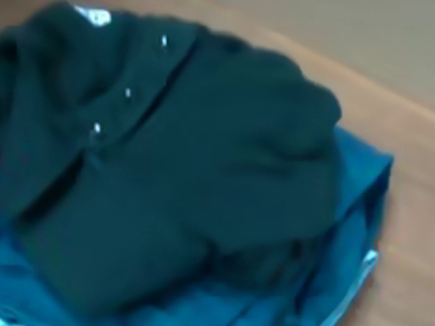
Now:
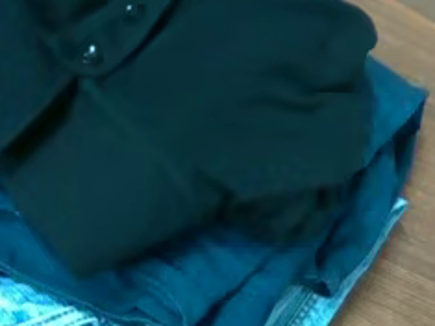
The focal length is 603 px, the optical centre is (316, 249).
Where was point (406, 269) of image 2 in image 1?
[378, 316]
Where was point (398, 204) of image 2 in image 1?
[369, 256]
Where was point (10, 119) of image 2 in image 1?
[26, 188]
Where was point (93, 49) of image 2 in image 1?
[98, 127]
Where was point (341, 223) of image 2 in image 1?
[316, 273]
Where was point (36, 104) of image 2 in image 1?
[48, 175]
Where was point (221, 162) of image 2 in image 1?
[207, 219]
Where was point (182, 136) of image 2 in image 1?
[173, 198]
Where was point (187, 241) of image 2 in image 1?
[179, 290]
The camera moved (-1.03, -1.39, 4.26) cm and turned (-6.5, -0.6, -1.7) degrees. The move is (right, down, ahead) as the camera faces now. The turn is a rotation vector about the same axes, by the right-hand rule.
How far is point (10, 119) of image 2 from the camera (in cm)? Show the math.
Match in image 1: (26, 188)
Lens distortion: small
Corrected for the turn = (26, 188) rotated by (6.5, 0.6, 1.7) degrees = (31, 110)
Shift in x = 31 − 10 = 21 px
Pixels from centre = 31 − 316 = -285 px
Depth = (focal length × move right − pixels from centre × move ahead) / shift = (603 × (-1.03) − (-285) × 4.26) / 21 = (-621.09 − (-1214.1)) / 21 = 593.01 / 21 = 28.2 cm
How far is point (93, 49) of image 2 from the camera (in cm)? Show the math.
Match in image 1: (98, 127)
Lens distortion: small
Corrected for the turn = (98, 127) rotated by (6.5, 0.6, 1.7) degrees = (103, 48)
Shift in x = 103 − 93 = 10 px
Pixels from centre = 103 − 316 = -213 px
Depth = (focal length × move right − pixels from centre × move ahead) / shift = (603 × (-1.03) − (-213) × 4.26) / 10 = (-621.09 − (-907.38)) / 10 = 286.29 / 10 = 28.6 cm
